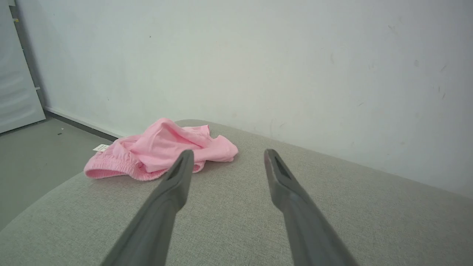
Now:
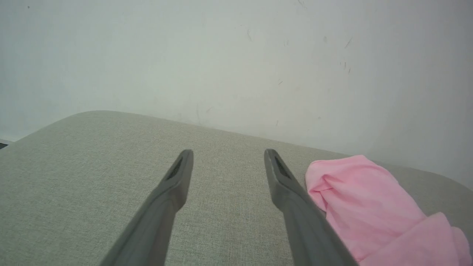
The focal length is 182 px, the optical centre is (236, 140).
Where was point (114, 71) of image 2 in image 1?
[207, 88]
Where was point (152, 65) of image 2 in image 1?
[238, 84]
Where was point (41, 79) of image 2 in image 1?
[151, 91]
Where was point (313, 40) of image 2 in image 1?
[403, 62]
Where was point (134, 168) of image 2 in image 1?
[232, 171]
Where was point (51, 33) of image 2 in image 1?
[165, 57]
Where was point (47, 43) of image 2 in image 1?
[160, 64]
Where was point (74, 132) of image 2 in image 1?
hidden
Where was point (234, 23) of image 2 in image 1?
[319, 47]
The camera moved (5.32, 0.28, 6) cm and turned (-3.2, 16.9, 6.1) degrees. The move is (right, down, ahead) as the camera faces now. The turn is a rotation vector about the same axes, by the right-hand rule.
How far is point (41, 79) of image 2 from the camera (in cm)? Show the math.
In image 1: (151, 91)
Lens distortion: too large to triangulate
Depth by eye ≈ 57.9 cm
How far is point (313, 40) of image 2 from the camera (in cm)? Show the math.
In image 1: (403, 62)
Lens distortion: too large to triangulate
Depth by eye ≈ 47.4 cm
